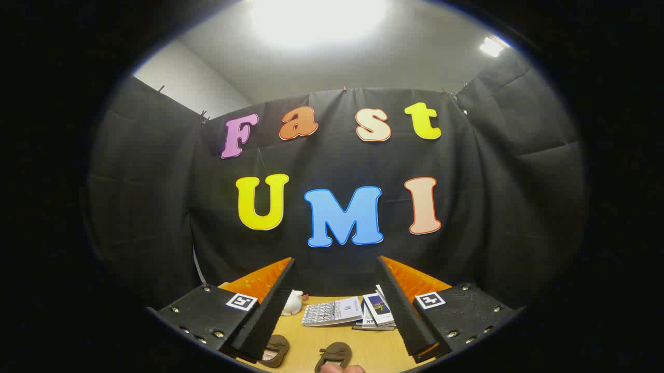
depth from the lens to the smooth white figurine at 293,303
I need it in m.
0.559 metres
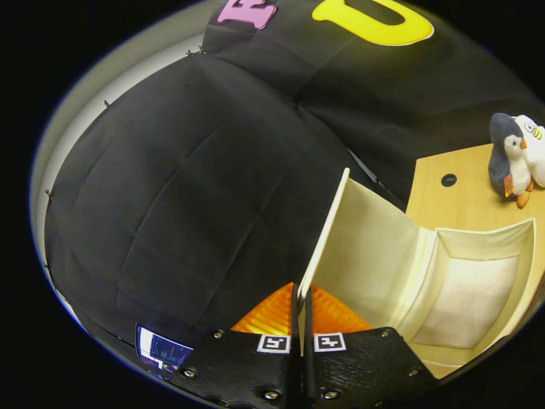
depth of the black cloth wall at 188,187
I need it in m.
0.617 metres
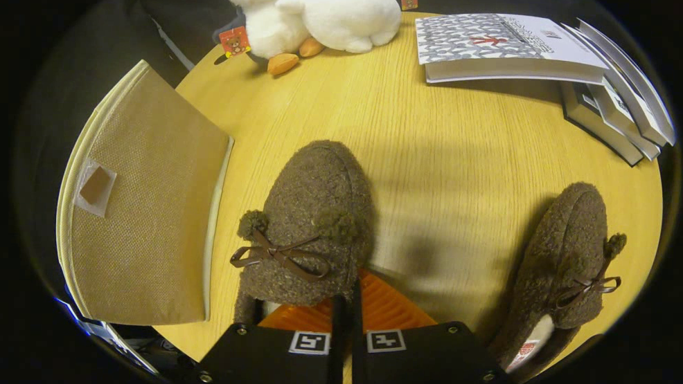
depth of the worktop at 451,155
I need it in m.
0.195 metres
